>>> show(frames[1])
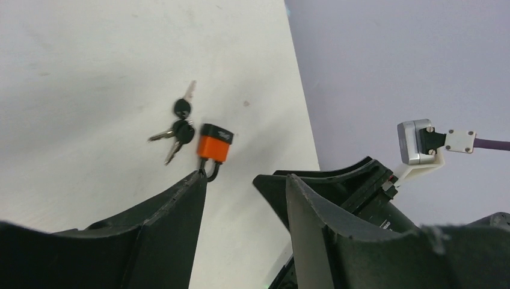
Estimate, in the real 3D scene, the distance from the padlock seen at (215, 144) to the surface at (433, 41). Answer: Approx. 15 inches
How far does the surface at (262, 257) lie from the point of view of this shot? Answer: Approx. 17 inches
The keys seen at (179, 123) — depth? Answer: Approx. 12 inches
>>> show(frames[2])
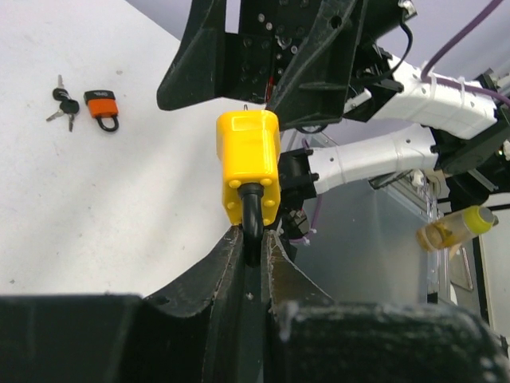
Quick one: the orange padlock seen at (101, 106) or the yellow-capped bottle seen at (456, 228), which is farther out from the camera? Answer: The yellow-capped bottle
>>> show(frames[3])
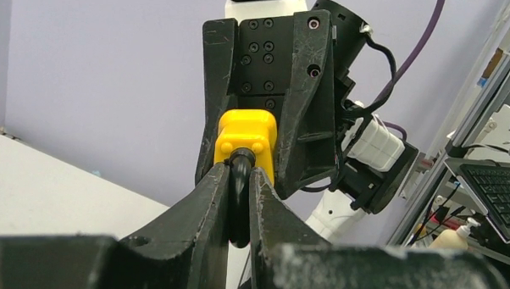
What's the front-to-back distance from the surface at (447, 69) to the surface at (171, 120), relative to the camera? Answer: Approx. 5 inches
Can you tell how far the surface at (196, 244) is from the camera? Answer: Approx. 3 inches
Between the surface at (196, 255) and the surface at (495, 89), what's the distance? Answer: Approx. 29 inches
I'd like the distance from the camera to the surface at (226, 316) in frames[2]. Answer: Approx. 3 inches
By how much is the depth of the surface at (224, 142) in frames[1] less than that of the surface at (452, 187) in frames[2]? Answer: 48 inches
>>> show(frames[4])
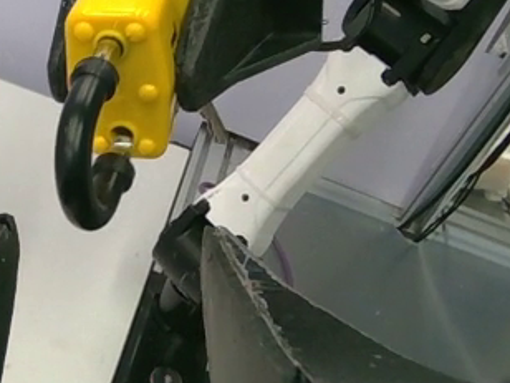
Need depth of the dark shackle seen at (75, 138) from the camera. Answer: Approx. 6 inches
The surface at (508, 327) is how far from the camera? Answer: Approx. 36 inches
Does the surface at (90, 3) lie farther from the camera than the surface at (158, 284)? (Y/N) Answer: N
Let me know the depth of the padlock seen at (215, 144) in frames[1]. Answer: Approx. 13 inches
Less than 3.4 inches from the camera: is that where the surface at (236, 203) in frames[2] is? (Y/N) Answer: N
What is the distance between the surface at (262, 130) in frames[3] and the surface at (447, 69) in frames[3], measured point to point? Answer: Approx. 29 inches
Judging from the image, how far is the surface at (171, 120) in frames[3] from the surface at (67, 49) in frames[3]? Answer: Approx. 12 inches
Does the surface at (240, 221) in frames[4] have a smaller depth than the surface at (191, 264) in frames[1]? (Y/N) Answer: N
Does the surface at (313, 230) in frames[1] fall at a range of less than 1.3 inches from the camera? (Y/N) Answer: N
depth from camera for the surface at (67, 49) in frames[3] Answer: Approx. 34 inches
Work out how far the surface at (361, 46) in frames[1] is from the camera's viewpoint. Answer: Approx. 19 inches
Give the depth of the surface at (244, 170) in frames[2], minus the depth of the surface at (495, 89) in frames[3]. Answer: -20 inches
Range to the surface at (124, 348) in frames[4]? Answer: Approx. 27 inches
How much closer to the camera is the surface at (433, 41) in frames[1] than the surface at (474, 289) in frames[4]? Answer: 20 inches
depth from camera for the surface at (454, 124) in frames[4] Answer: Approx. 35 inches
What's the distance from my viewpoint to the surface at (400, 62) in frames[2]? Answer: Approx. 14 inches
